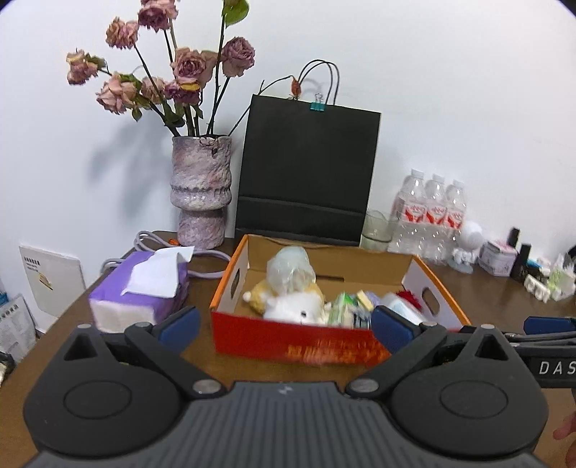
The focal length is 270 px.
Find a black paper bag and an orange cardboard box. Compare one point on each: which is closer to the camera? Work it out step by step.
Black paper bag: pixel (306, 173), depth ≈ 49.1 cm
Orange cardboard box: pixel (298, 347), depth ≈ 28.4 cm
Depths: 28.4 < 49.1
Closer to the camera: orange cardboard box
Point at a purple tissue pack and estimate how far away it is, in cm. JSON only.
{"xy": [141, 292], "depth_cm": 27.9}
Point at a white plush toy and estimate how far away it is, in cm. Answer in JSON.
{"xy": [294, 305], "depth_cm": 28.9}
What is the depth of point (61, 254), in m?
0.702
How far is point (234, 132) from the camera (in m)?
0.556
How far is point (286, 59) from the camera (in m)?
0.497
